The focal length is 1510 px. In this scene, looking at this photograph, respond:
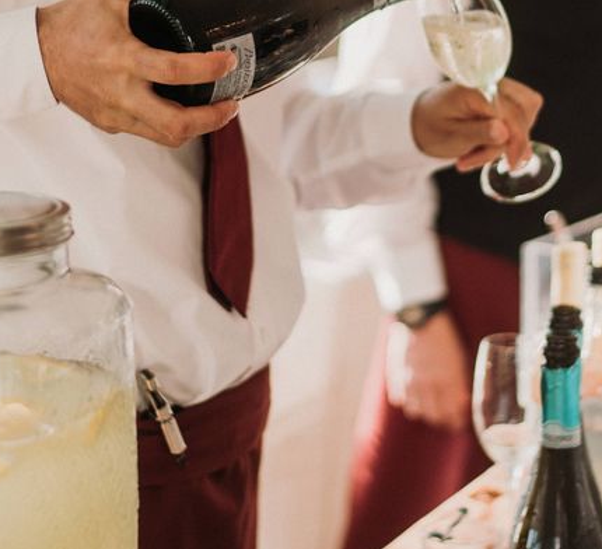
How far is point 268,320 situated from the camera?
1820 mm

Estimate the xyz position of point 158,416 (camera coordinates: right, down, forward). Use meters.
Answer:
(-0.15, 0.15, 1.63)

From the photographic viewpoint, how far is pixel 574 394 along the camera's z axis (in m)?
1.27

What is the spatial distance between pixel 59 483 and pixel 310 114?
124 centimetres

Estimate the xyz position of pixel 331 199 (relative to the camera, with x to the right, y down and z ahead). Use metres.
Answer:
(0.04, -0.11, 2.14)

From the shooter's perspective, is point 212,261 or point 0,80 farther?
point 212,261

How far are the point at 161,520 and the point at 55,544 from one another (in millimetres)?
813

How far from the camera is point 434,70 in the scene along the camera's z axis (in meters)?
2.66

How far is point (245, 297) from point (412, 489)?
1.16 metres

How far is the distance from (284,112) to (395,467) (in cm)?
95

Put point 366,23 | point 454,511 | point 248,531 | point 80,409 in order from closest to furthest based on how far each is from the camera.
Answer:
point 80,409, point 454,511, point 248,531, point 366,23

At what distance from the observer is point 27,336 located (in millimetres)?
945

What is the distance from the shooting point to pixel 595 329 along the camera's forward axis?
67.0 inches

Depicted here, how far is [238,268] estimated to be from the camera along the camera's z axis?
5.74ft

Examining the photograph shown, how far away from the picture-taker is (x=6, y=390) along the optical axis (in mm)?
921

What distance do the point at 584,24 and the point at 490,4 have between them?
1181 mm

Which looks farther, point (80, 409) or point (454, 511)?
point (454, 511)

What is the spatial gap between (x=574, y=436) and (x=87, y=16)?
0.55m

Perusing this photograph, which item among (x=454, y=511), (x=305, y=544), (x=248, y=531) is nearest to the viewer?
(x=454, y=511)

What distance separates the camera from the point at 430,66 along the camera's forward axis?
2.65 m

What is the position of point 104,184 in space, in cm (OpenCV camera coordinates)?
(-21, -10, 166)

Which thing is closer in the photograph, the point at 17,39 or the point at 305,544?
the point at 17,39

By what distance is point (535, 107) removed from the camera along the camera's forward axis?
1862 millimetres
